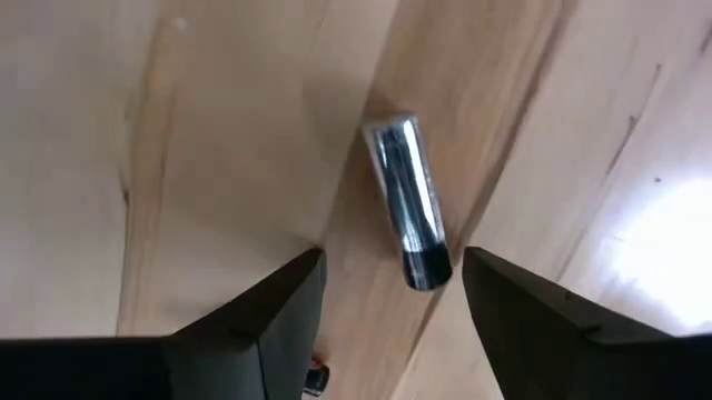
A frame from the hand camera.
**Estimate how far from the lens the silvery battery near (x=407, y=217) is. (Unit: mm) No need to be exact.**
91

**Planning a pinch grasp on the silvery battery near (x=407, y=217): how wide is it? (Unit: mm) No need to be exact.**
13

